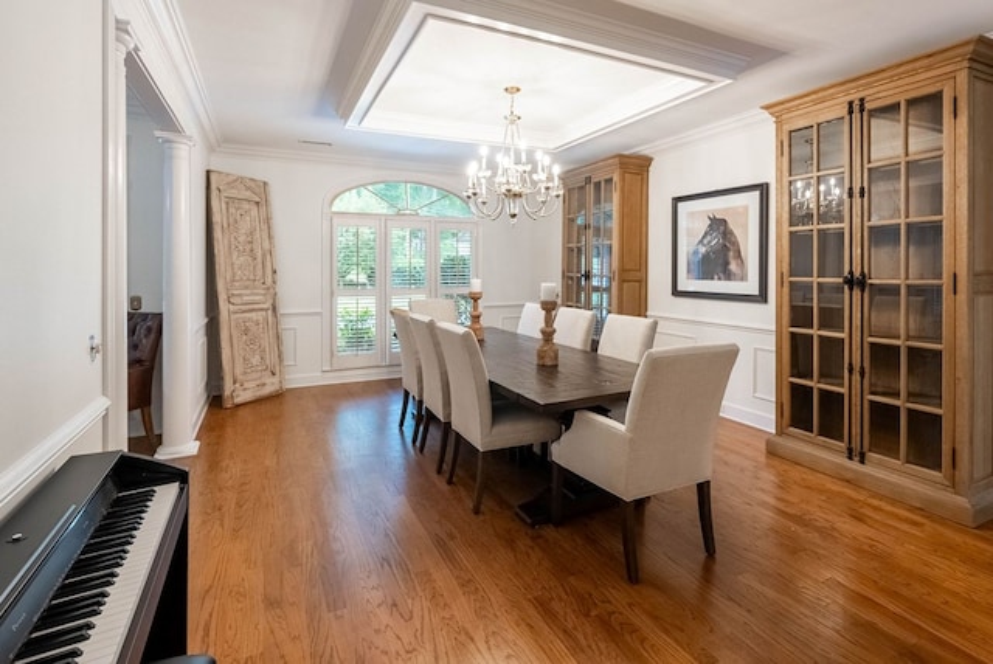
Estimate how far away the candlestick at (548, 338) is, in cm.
314.6
